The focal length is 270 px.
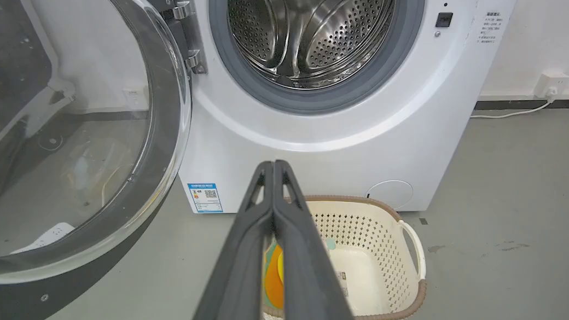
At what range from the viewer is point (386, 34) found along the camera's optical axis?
45.2cm

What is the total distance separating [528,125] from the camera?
0.99 meters

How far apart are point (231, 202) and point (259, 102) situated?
0.910ft

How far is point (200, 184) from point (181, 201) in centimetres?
19.6

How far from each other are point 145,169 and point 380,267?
50.1 centimetres

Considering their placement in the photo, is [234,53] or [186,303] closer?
[234,53]

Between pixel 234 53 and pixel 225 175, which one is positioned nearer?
pixel 234 53

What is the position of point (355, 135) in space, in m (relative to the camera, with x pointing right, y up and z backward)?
(0.144, 0.050, -0.546)

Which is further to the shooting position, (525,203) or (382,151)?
(525,203)

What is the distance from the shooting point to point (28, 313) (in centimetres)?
28.6

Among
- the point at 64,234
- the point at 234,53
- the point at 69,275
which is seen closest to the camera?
the point at 64,234

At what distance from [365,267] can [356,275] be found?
0.03 meters

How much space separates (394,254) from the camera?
52.5cm

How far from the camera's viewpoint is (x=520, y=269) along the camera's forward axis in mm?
584

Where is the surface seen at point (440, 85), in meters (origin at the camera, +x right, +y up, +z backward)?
(0.271, 0.129, -0.460)

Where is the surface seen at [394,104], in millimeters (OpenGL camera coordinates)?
(207, 104, -504)

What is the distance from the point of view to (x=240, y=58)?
464 mm

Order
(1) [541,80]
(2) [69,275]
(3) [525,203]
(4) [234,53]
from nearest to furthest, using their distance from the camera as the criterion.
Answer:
(2) [69,275] < (4) [234,53] < (3) [525,203] < (1) [541,80]

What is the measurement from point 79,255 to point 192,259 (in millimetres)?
420

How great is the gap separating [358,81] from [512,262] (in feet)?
1.80

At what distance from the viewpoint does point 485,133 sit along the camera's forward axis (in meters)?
0.97

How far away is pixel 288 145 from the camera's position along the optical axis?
0.56 metres

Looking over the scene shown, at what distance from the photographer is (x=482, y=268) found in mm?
593
